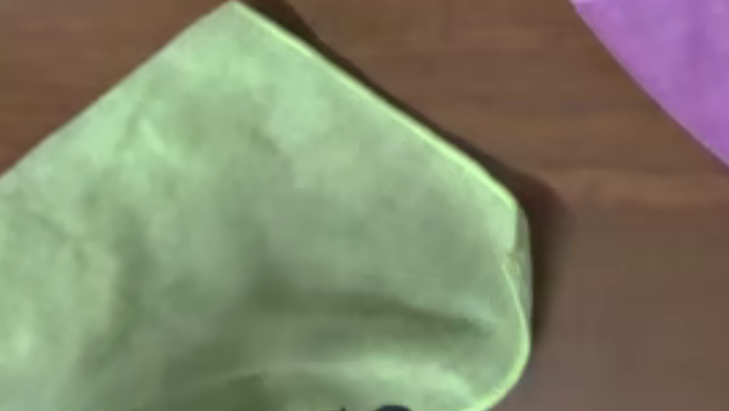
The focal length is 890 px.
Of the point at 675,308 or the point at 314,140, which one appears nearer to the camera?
the point at 675,308

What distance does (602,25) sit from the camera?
0.373 m

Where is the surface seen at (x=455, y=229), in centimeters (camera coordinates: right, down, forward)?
(4.2, 1.1, 40.9)

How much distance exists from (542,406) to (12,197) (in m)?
0.306

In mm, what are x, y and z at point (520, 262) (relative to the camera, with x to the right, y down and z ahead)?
(69, 25, 392)

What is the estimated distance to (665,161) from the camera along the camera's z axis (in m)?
0.384

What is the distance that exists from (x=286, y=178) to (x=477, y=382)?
0.443ft

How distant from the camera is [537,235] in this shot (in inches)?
15.66

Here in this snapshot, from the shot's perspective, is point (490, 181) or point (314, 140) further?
point (314, 140)

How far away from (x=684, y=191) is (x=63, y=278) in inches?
12.44

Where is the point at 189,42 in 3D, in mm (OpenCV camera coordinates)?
(-93, -86, 461)

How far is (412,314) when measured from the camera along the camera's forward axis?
16.18 inches

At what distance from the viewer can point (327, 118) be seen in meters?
0.436

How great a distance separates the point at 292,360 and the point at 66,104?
19.7cm

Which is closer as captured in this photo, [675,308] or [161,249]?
[675,308]

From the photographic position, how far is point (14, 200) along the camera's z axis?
0.489 metres

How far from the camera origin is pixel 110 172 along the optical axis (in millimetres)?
473

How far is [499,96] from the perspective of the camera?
41.2 cm

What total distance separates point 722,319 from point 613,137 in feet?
0.292

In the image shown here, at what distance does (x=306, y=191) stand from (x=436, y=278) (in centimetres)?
7.9

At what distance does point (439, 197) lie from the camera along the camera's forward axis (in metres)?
0.413
